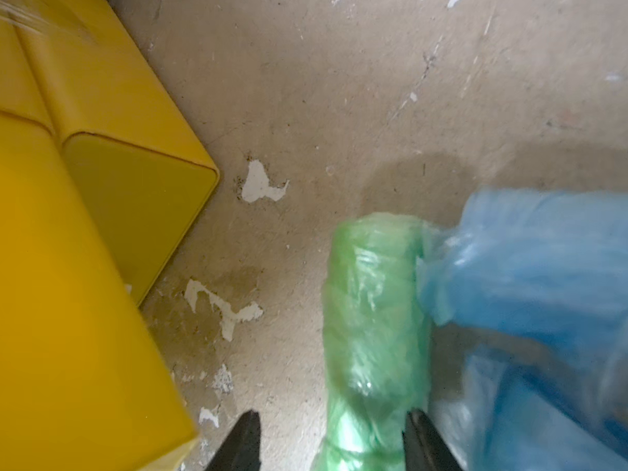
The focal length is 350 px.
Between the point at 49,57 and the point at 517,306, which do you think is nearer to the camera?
the point at 517,306

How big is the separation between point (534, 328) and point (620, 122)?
67 mm

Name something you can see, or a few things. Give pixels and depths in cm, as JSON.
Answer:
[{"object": "light blue roll", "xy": [615, 271], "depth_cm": 7.1}, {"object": "green roll", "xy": [377, 309], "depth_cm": 10.4}]

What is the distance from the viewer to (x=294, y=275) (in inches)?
6.46

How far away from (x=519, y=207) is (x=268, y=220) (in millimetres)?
116

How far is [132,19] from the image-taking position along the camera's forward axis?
262mm

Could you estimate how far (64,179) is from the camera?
115 mm

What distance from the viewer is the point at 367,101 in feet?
0.48

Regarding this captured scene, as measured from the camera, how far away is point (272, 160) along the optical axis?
0.18 meters

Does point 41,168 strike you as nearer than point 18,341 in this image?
No

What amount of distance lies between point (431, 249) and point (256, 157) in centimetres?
11.8

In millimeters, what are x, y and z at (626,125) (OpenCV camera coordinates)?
(92, -30, 99)

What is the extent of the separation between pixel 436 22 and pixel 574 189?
77 mm

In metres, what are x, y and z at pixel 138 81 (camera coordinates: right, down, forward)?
(-0.099, -0.082, 0.202)

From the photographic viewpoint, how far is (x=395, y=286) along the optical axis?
0.335ft

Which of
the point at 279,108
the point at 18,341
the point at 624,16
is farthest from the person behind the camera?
the point at 279,108

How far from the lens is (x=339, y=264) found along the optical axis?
0.11 meters

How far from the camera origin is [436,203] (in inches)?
5.08
